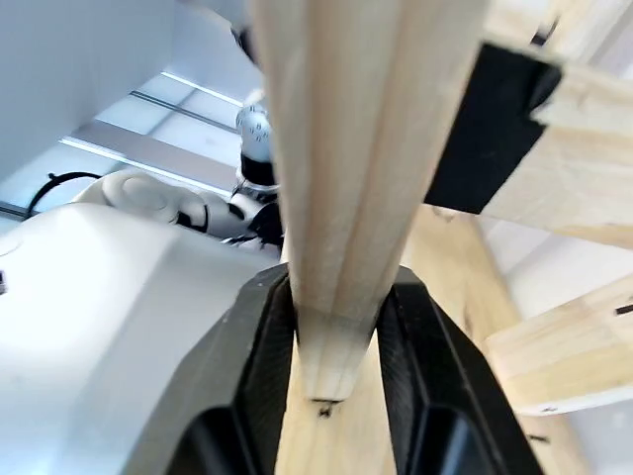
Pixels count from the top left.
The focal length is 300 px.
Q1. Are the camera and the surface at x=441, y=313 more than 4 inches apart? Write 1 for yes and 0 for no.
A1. 0

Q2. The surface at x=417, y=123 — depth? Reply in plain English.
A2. By my estimate, the surface at x=417, y=123 is 2.4 inches from the camera.

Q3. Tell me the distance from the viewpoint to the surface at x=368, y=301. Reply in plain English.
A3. From where the picture was taken, the surface at x=368, y=301 is about 2.9 inches away.

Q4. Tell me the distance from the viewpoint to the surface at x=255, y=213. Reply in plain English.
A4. Measured from the camera, the surface at x=255, y=213 is 15.8 inches away.

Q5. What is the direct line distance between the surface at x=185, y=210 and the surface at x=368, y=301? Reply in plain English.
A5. Going straight from the surface at x=185, y=210 to the surface at x=368, y=301 covers 12.1 inches.

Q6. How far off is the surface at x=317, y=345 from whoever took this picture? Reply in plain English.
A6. The surface at x=317, y=345 lies at roughly 3.5 inches from the camera.

